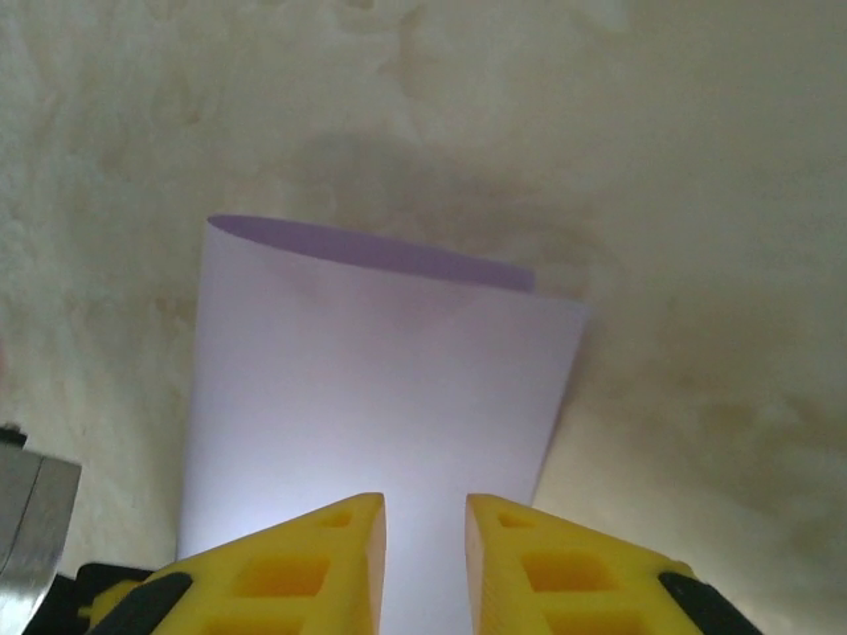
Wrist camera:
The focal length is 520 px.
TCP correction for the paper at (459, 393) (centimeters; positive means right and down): +0.7, -0.8
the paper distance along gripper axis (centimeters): 2.8
